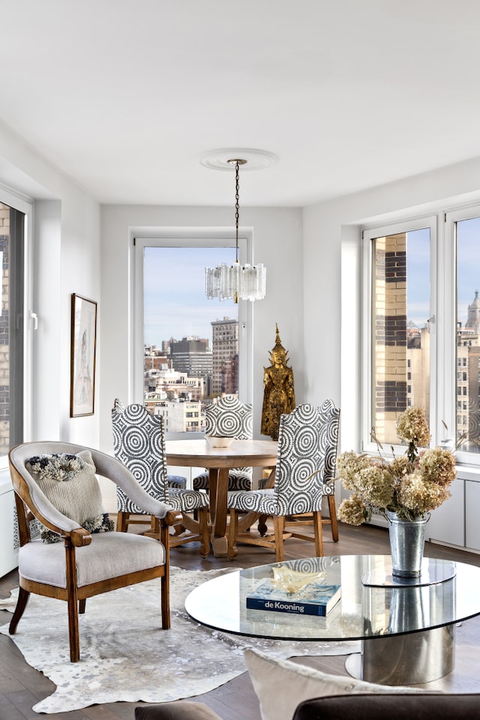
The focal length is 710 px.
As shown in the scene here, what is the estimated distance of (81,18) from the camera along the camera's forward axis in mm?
2893

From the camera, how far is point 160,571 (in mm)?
3396

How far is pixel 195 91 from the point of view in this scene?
3715mm

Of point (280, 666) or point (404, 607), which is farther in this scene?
point (404, 607)

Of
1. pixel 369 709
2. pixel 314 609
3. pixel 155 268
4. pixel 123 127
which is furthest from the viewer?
pixel 155 268

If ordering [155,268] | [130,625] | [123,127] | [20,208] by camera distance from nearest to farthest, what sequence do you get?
[130,625] < [123,127] < [20,208] < [155,268]

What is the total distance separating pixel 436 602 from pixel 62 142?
3553 mm

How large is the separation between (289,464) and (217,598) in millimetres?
1975

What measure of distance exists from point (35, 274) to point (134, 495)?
91.4 inches

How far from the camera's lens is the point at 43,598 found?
12.9 feet

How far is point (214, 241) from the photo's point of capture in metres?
6.72

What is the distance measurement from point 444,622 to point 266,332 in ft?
14.1

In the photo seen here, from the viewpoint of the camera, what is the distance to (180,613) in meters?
3.66

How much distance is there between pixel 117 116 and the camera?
13.5 ft

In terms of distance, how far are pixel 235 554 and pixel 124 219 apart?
10.6 ft

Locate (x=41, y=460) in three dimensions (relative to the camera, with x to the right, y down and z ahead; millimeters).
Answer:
(-949, 479, 3414)

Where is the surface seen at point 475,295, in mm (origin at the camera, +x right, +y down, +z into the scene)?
(1748, -475, 5289)

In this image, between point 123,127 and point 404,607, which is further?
point 123,127

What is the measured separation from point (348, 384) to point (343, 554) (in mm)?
1716

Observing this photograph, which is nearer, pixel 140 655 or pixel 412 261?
pixel 140 655

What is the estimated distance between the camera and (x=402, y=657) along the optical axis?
2.68 m

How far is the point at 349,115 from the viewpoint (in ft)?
13.4

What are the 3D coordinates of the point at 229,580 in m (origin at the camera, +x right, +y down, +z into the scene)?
(-0.04, 0.86, 2.77)
